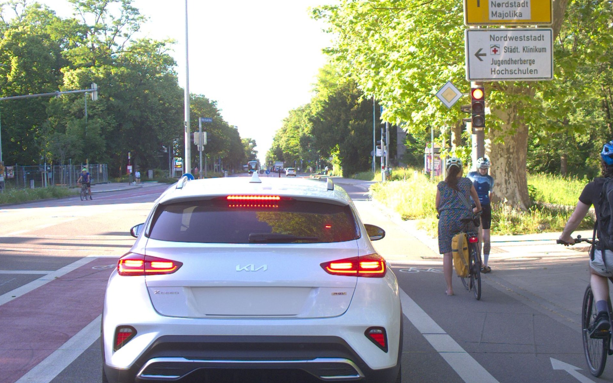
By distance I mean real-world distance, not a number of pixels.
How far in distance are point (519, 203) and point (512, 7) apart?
5228 millimetres

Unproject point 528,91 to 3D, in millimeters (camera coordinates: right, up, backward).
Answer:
(5184, 2303, -25700)

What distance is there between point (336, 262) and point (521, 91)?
20213mm

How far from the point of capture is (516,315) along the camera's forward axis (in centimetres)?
1198

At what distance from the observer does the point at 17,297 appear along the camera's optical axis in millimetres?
13256

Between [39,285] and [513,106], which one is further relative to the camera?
[513,106]

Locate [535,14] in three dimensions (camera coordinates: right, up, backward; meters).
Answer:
(4.63, 3.55, -22.24)

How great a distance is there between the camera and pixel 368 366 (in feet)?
20.1

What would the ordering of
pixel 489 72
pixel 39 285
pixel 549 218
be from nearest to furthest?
pixel 39 285, pixel 489 72, pixel 549 218

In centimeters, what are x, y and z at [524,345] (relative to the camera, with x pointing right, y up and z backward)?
(197, -138, -997)

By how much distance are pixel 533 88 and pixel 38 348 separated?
18.1 meters

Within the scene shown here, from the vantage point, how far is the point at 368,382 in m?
6.10

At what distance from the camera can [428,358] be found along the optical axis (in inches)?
364

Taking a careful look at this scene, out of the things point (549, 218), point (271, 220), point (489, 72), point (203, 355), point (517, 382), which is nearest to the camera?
point (203, 355)

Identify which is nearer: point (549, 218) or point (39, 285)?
point (39, 285)

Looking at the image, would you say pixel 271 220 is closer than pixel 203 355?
No

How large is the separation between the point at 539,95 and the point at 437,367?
59.1 feet

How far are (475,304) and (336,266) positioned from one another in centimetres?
702

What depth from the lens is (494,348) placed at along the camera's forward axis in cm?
978

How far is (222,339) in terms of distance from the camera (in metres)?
6.04

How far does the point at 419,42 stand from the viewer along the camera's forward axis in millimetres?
23440

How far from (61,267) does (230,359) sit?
458 inches

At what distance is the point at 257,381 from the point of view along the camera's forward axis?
238 inches
